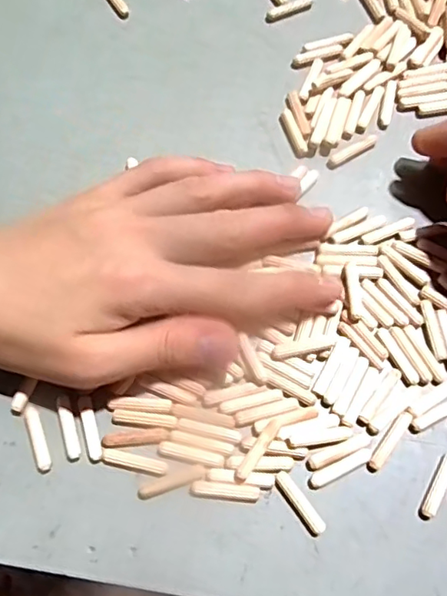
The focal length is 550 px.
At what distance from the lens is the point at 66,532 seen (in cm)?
23.7

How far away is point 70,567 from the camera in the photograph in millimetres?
233

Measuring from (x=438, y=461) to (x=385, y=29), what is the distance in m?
0.24

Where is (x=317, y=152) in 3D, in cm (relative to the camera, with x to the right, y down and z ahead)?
(5.1, -7.9, 30.0)

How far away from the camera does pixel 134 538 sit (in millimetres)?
237

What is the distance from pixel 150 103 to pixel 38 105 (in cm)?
6.4

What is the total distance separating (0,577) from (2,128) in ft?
0.86

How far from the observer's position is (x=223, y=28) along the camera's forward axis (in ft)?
1.08

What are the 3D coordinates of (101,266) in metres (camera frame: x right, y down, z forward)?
(-0.050, -0.013, 0.222)

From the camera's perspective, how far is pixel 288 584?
23.1 cm

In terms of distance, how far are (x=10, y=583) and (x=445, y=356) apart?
0.28m

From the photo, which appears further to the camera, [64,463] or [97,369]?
[64,463]

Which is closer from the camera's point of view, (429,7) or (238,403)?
(238,403)

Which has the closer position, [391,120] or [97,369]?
[97,369]

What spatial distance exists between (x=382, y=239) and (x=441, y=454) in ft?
0.35

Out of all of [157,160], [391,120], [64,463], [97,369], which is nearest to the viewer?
[97,369]

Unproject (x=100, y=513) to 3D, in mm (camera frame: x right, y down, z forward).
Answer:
(-54, 95, 240)

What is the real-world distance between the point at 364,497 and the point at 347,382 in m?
0.05

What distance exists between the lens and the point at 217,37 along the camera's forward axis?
32.7 centimetres

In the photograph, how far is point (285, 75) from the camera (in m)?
0.32

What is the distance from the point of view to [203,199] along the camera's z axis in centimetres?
25.4

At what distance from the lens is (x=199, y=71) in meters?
0.32

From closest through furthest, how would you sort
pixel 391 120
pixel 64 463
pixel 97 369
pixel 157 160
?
pixel 97 369 → pixel 64 463 → pixel 157 160 → pixel 391 120
